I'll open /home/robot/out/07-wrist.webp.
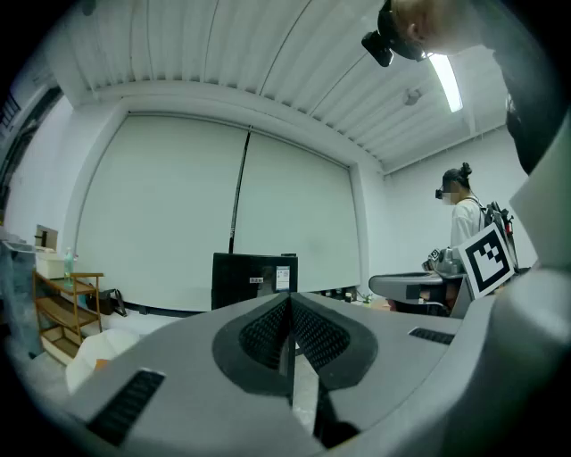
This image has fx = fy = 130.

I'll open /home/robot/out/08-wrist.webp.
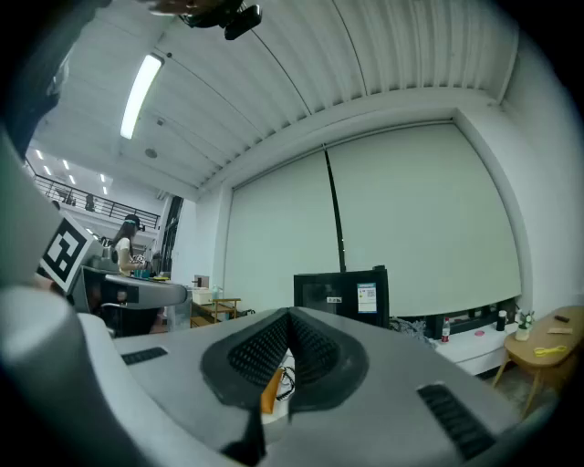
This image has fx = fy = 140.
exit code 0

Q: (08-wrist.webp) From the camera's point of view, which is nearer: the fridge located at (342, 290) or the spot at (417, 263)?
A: the fridge located at (342, 290)
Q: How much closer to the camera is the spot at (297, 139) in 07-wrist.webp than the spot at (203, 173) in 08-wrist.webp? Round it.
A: 2 ft
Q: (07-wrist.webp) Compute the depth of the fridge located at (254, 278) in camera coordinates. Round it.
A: 2 ft
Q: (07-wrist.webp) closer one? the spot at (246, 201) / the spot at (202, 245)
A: the spot at (202, 245)
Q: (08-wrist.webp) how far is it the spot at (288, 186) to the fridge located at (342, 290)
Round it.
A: 5 ft
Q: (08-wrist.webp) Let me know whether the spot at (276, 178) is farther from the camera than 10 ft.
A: no
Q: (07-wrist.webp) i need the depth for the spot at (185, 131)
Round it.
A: 4 ft
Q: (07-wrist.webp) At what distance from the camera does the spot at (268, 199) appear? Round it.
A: 5 ft
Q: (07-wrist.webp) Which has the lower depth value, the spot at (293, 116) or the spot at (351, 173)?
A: the spot at (293, 116)
